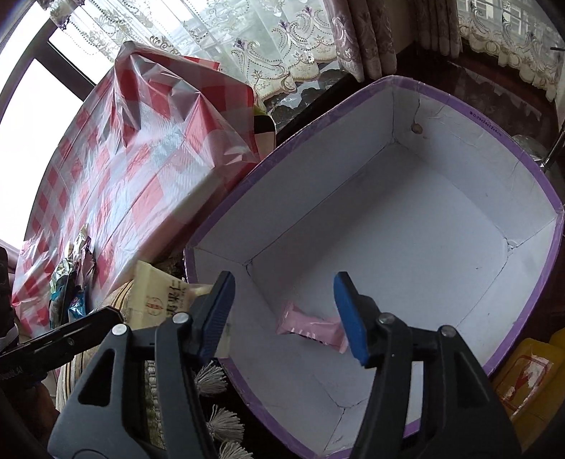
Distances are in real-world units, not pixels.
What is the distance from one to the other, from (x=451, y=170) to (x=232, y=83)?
16.20 inches

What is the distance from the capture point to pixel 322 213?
0.929 feet

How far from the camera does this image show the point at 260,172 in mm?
206

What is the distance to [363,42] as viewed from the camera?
2.116 feet

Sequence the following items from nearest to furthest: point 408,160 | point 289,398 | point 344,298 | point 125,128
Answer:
point 344,298 < point 289,398 < point 408,160 < point 125,128

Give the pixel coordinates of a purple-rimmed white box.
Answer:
(546, 197)

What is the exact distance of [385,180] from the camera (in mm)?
265

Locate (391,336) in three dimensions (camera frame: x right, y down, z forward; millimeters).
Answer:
(38, 39, 65)

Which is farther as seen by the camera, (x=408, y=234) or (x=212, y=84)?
(x=212, y=84)

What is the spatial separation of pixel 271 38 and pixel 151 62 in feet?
2.418

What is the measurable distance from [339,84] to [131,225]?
3.592 ft

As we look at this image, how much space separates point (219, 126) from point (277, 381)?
0.260 meters

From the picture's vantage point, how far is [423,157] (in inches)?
9.63

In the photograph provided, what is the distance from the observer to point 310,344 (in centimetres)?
23.0

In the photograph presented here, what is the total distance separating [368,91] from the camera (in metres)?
0.188

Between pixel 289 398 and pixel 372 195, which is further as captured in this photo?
pixel 372 195

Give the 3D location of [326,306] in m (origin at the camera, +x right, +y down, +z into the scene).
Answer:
(0.050, 0.088, 0.239)

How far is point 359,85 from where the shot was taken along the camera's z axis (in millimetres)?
924
